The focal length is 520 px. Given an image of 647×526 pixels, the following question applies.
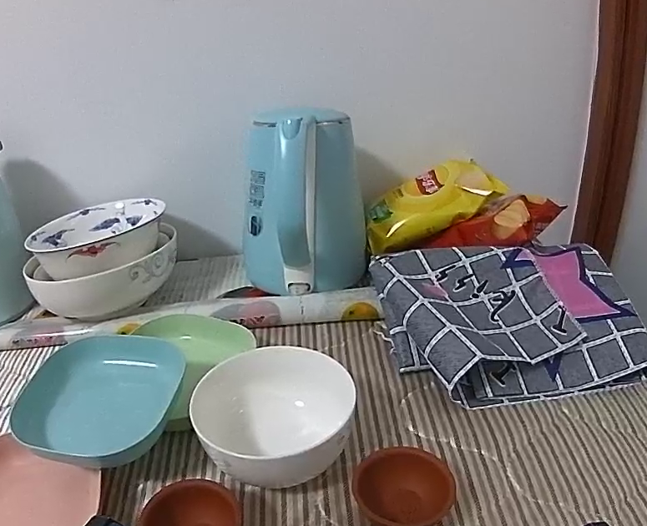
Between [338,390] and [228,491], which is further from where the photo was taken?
[338,390]

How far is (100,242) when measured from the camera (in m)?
0.506

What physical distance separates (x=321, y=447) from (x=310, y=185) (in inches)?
10.17

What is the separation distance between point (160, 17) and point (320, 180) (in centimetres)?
30.9

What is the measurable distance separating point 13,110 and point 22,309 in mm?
274

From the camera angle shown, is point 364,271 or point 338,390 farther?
point 364,271

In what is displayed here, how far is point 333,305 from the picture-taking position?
534 millimetres

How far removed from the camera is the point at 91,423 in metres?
0.372

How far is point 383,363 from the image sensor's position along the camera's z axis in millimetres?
483

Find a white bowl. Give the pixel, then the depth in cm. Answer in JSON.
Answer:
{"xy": [274, 416], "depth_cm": 40.1}

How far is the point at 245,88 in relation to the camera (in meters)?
0.628

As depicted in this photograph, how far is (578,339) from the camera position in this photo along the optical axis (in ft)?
1.483

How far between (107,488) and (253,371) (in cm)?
15.4

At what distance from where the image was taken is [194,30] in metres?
0.589

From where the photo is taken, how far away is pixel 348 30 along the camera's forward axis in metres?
0.607

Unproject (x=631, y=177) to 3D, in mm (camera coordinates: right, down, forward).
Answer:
(434, -145, 640)

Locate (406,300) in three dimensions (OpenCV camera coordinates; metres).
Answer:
(0.076, 0.034, 0.470)

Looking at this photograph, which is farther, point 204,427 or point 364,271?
point 364,271
